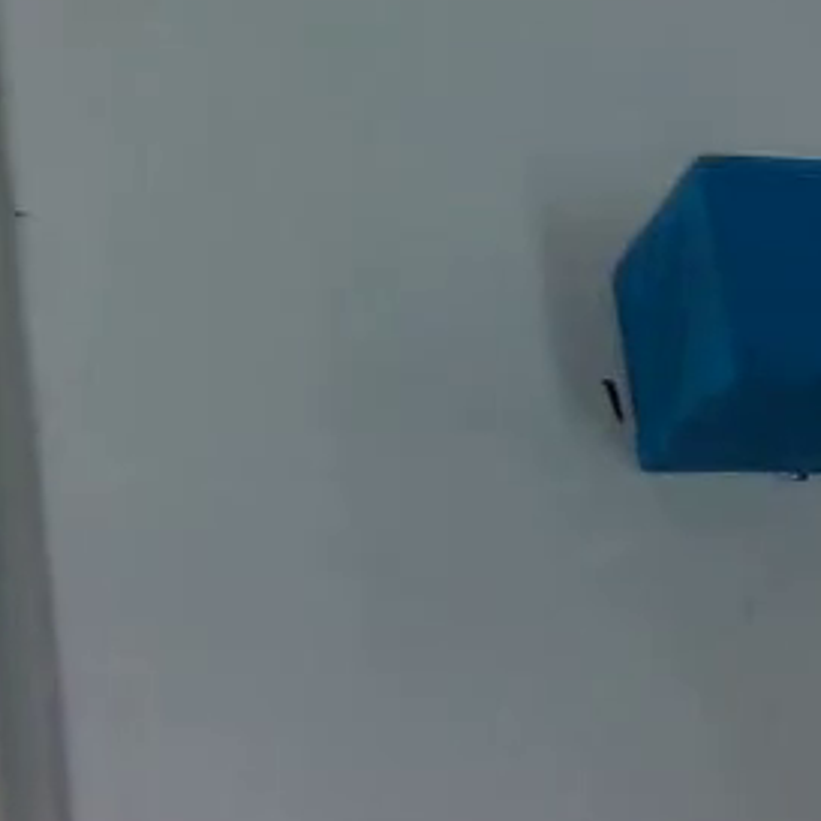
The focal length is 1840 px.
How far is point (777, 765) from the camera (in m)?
0.361
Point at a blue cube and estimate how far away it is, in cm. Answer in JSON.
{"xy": [792, 317], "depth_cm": 34.9}
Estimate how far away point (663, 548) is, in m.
0.377
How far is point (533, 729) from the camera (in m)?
0.352
